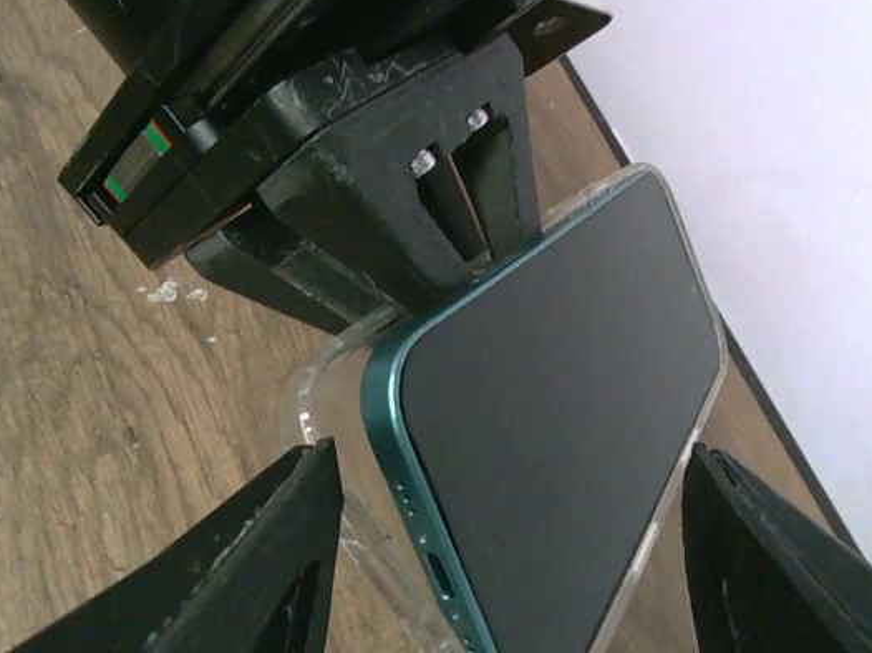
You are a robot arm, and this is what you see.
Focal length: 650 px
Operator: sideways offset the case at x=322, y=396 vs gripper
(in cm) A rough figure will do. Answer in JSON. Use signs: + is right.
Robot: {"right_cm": -3}
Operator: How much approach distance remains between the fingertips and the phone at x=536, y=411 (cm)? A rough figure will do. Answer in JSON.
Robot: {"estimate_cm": 2}
